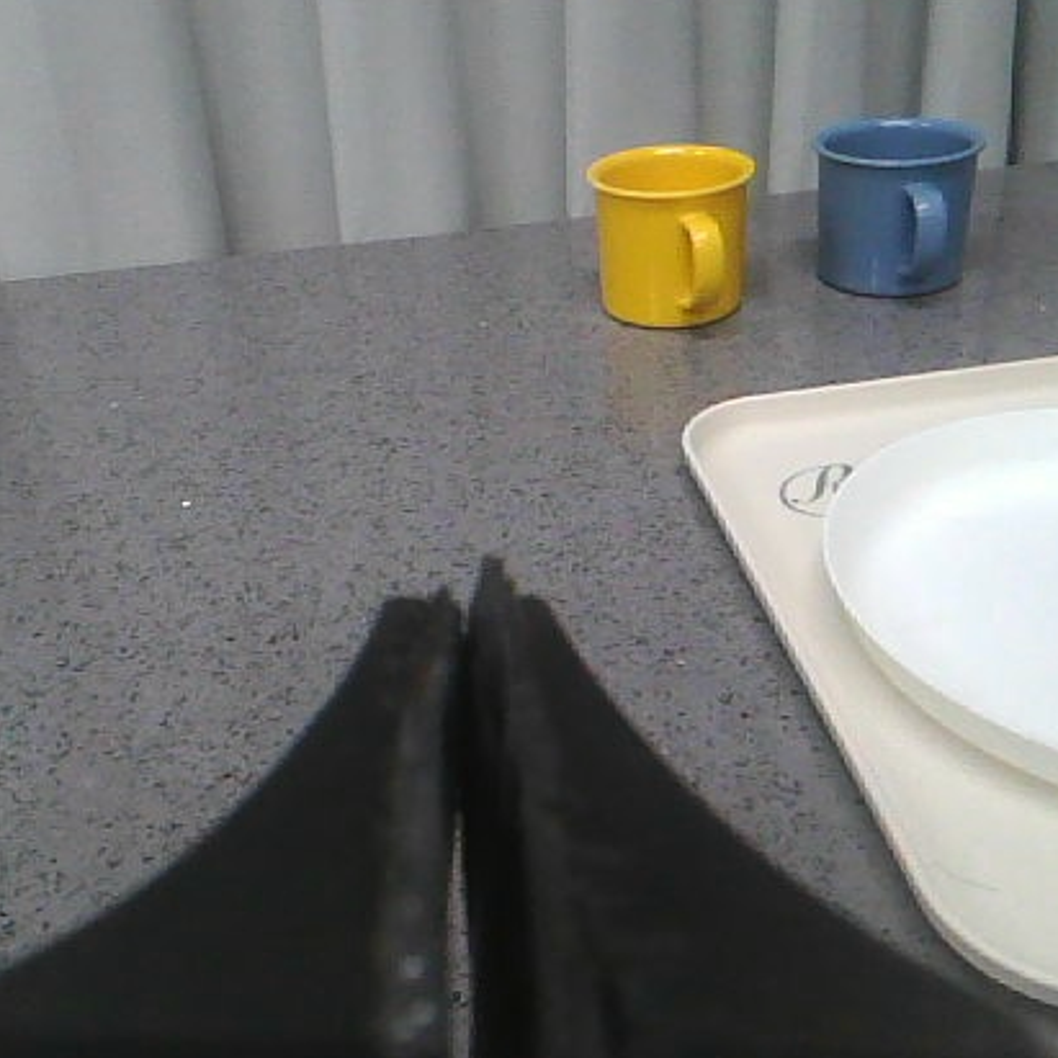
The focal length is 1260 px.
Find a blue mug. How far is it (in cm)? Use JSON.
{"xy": [894, 176], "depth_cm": 56.4}
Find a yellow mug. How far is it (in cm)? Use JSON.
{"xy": [670, 212], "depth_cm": 55.2}
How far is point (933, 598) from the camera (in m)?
0.38
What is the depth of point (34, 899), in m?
0.31
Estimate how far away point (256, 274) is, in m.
0.70
